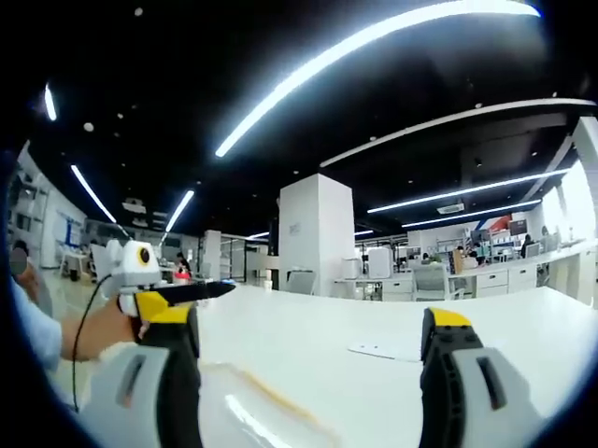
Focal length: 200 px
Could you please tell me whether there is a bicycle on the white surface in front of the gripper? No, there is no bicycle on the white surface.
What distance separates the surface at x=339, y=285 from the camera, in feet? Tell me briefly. Depth: 10.9 feet.
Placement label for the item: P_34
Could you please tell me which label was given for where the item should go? The label is P_34.
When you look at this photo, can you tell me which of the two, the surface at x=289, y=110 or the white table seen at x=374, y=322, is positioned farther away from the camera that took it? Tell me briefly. The surface at x=289, y=110 is the more distant one.
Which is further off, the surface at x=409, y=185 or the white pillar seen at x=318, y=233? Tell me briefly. The farther one is the surface at x=409, y=185.
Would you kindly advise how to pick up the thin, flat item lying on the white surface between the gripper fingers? Please approach it slowly from above and grip it gently by its long edges, as it lies nearly flush with the surface.
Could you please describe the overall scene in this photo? This is a wide-angle view across a white surface in a large, open indoor space that looks like an office or lab, with a dark ceiling and long strip lights. Gripper fingers with yellow parts reach in at the bottom, and a hand is visible on the left. Desks, pillars and a few people can be seen in the background.
